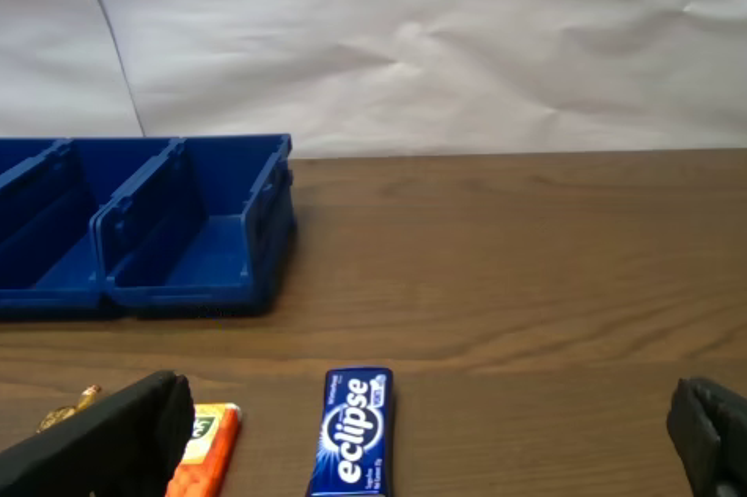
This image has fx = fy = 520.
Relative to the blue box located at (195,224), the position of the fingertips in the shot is lower.
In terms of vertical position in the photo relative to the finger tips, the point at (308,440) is further down.
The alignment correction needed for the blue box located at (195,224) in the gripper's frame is 22.2 cm to the left and 14.9 cm down.
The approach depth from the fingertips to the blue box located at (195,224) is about 32.6 cm.
